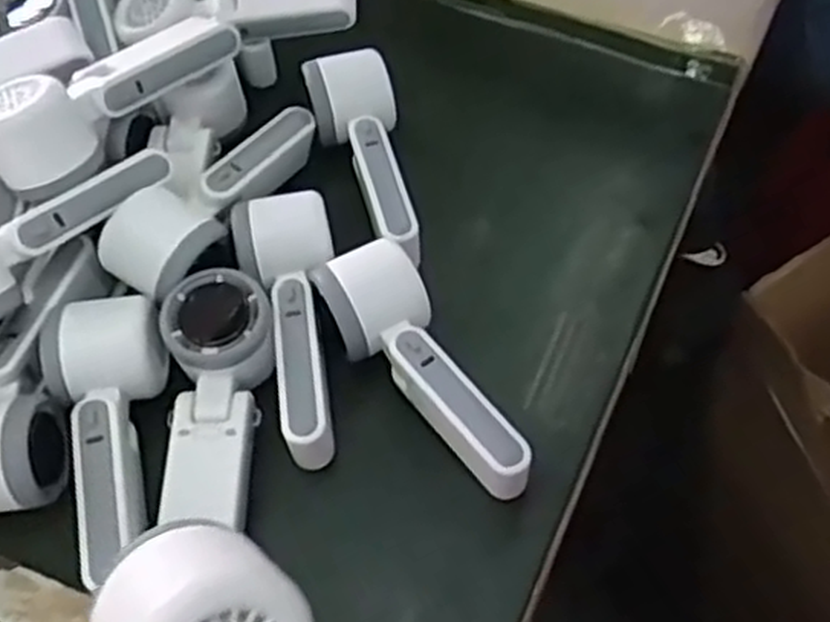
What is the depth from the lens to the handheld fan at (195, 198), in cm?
54.5
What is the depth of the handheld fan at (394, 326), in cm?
48.7
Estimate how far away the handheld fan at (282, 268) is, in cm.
50.3
